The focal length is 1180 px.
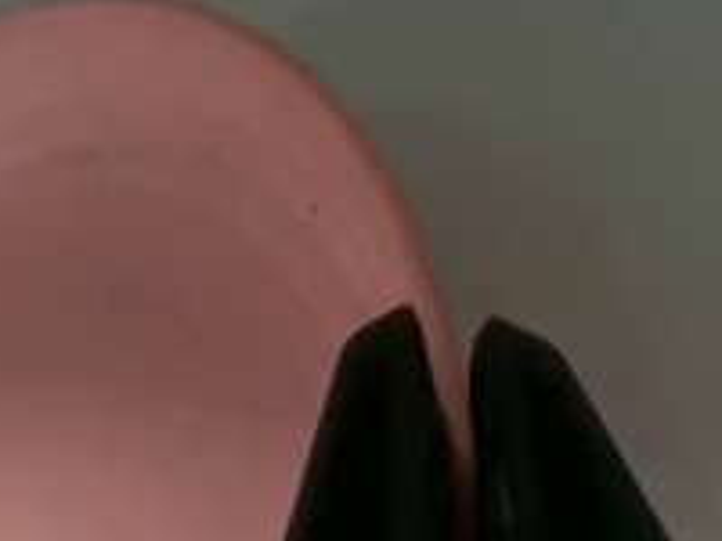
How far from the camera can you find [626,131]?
7.84 inches

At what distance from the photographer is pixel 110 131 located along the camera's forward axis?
0.15 m

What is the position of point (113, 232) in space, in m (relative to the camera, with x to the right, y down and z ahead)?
(-0.033, -0.004, 0.156)

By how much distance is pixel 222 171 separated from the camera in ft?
0.48

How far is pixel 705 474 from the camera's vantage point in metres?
0.17

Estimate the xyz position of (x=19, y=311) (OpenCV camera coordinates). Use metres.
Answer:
(-0.047, 0.006, 0.163)

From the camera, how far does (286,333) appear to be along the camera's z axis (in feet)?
0.47

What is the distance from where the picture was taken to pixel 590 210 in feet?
0.63

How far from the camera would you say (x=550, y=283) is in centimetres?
18.9

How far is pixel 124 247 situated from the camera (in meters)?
0.16

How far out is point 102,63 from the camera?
0.15m
